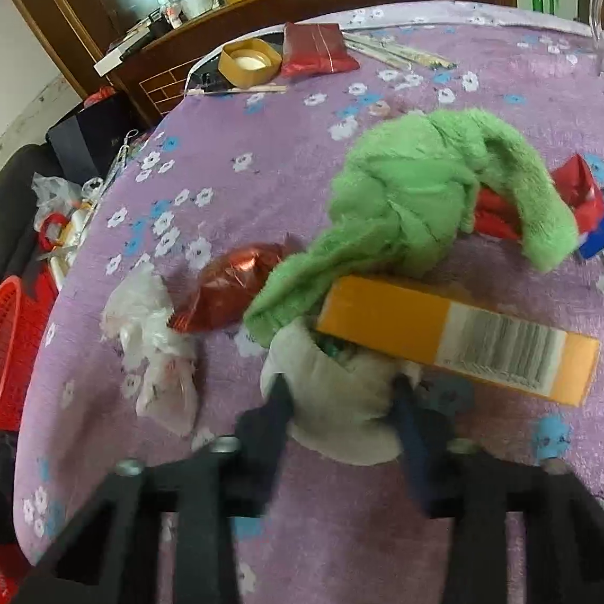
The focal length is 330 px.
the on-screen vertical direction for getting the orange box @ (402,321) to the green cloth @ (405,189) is up
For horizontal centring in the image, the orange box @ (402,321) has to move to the left.
